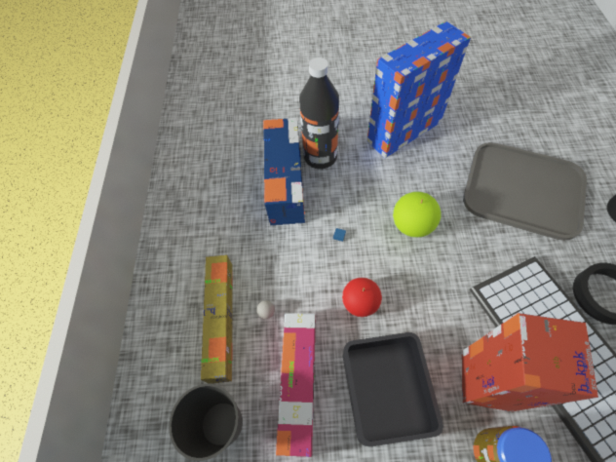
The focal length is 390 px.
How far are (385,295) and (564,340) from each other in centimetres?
28.1

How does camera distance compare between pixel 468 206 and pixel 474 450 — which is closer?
pixel 474 450

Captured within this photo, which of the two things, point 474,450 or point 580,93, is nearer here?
point 474,450

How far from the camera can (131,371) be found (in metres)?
0.611

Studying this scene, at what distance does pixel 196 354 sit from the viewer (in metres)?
0.619

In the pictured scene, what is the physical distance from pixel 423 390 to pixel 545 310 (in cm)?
23.5

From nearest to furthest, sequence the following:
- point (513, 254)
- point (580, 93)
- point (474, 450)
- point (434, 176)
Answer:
point (474, 450), point (513, 254), point (434, 176), point (580, 93)

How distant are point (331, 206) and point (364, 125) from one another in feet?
0.712

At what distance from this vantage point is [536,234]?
2.277 ft

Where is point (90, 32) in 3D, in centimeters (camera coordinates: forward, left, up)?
(219.2, 123.0, 112.1)

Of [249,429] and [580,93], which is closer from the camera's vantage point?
[249,429]

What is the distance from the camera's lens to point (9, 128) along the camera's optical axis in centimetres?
186.0

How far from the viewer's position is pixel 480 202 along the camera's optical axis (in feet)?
2.387

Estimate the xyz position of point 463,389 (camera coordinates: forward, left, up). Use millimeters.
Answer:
(571, -229, -233)

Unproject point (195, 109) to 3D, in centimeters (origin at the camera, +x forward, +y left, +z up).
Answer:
(88.1, 25.5, 27.6)

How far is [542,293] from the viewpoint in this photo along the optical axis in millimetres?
624

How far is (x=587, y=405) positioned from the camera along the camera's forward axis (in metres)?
0.545

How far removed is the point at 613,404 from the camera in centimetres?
54.4

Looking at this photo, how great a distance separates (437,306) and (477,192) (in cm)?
24.6

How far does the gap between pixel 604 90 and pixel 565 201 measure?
335 millimetres

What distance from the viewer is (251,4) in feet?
3.493

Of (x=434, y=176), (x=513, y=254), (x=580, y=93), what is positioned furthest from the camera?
(x=580, y=93)

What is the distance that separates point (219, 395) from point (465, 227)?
0.501 meters
